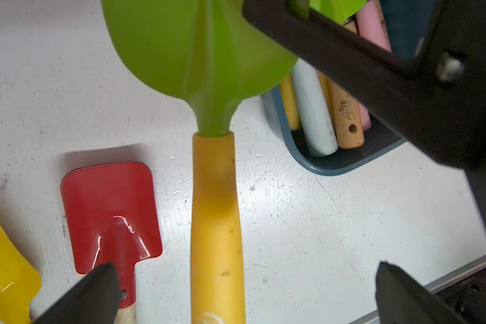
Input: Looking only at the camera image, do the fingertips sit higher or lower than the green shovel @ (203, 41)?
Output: Lower.
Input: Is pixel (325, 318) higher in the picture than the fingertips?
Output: No.
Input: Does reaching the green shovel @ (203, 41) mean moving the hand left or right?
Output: Left.
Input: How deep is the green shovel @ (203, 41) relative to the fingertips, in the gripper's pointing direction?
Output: Approx. 1.6 inches.
